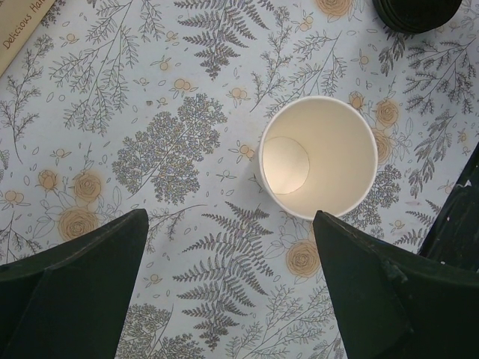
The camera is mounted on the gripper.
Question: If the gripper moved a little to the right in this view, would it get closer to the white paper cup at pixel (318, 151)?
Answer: yes

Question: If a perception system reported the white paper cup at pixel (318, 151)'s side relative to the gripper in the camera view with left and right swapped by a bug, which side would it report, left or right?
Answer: left

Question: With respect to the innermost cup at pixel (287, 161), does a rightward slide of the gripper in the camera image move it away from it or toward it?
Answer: toward it

